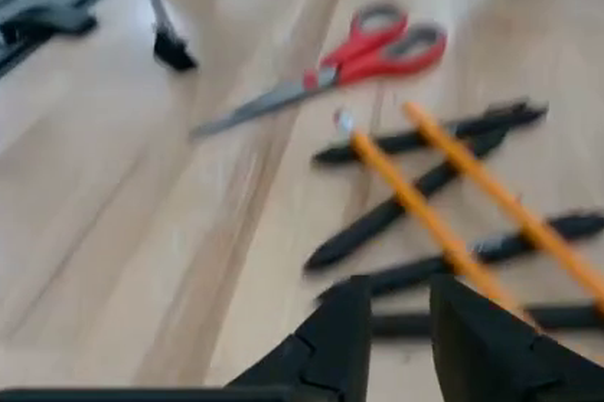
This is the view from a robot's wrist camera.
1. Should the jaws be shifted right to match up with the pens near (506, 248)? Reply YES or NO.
YES
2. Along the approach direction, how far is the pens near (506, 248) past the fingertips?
8.4cm
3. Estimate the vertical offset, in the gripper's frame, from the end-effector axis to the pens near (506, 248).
2.7cm down
